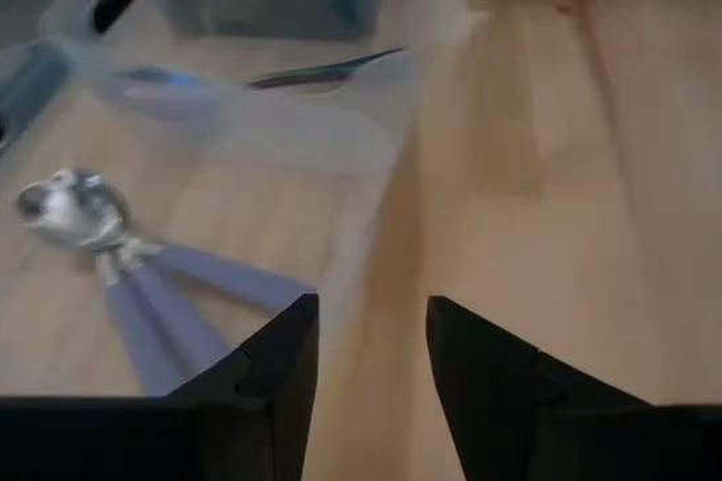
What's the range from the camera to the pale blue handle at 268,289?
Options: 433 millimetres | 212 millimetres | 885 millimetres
212 millimetres
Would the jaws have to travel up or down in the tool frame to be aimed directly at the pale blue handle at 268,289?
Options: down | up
down
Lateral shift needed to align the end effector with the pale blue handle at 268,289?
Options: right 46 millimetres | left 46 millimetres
left 46 millimetres
